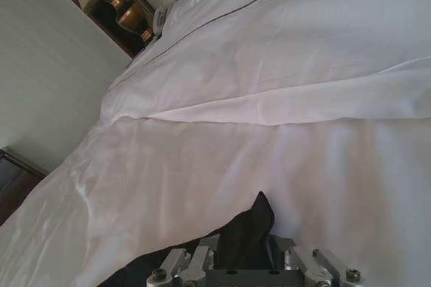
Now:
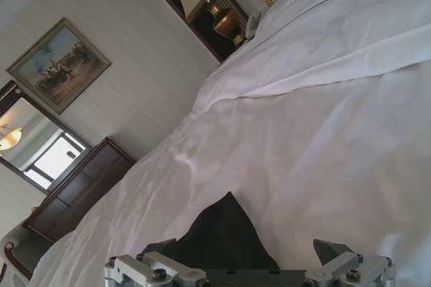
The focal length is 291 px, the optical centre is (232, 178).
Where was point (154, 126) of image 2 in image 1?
[62, 132]
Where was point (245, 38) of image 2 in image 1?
[153, 34]
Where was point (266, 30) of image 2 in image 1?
[166, 38]
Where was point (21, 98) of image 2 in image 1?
out of view
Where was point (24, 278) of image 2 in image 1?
out of view
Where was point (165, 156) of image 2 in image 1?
[66, 182]
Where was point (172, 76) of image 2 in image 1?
[77, 74]
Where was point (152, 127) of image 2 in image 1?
[60, 133]
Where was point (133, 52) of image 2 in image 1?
[23, 46]
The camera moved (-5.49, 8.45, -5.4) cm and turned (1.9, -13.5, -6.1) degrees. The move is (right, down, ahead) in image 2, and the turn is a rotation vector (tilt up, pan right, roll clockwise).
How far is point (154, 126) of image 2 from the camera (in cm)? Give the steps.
In image 1: (62, 132)
Lens distortion: small
Corrected for the turn = (62, 132) rotated by (-1.9, 13.5, 6.1) degrees = (149, 133)
Shift in y = 133 - 126 = 7 px, too small to triangulate
Estimated depth: about 343.7 cm
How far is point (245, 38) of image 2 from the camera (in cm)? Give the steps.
In image 1: (153, 34)
Lens distortion: small
Corrected for the turn = (153, 34) rotated by (-1.9, 13.5, 6.1) degrees = (238, 46)
Shift in y = 46 - 38 = 8 px, too small to triangulate
Estimated depth: about 222.7 cm
